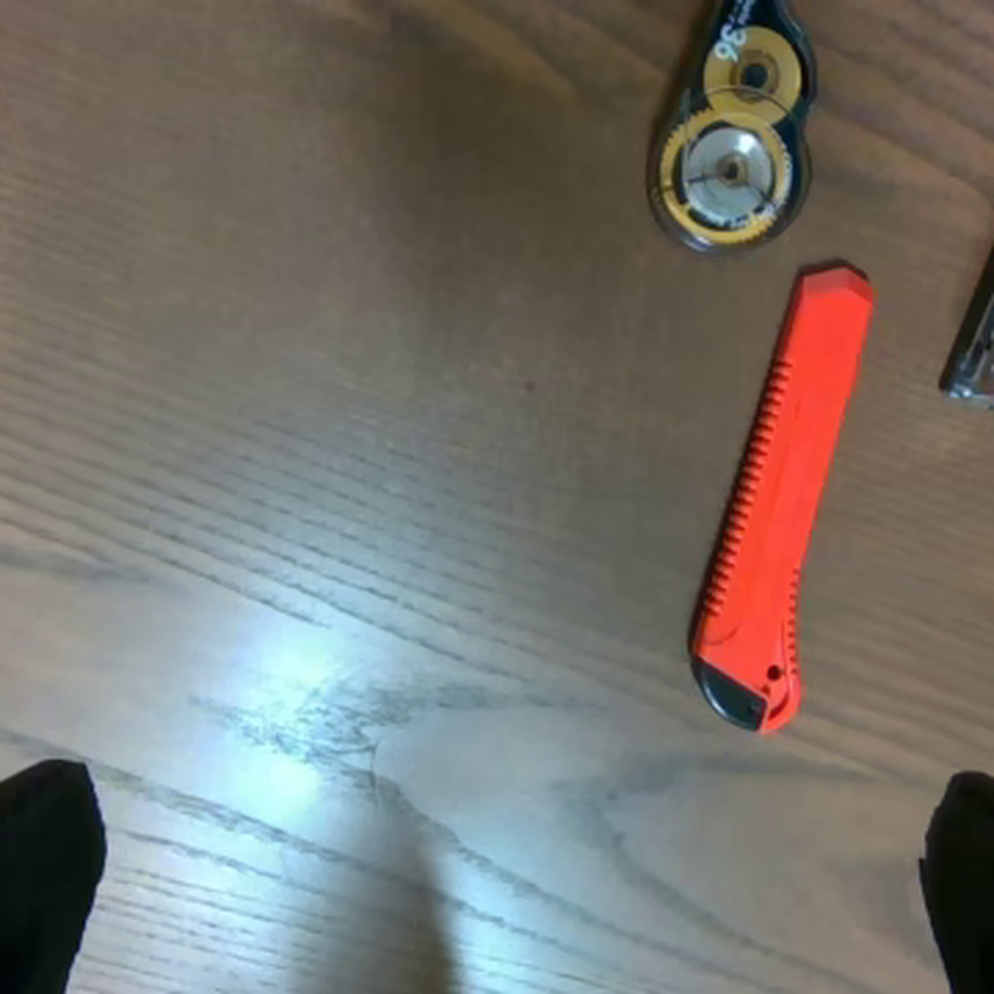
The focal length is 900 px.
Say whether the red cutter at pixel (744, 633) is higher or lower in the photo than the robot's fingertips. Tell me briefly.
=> The red cutter at pixel (744, 633) is higher in the photo.
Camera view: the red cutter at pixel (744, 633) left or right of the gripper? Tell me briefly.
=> The red cutter at pixel (744, 633)? right.
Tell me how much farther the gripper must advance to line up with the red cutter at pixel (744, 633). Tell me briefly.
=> Approx. 6.5 in.
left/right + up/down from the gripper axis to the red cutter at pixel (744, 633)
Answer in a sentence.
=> Move the gripper 3.0 in to the right and 3.6 in down.
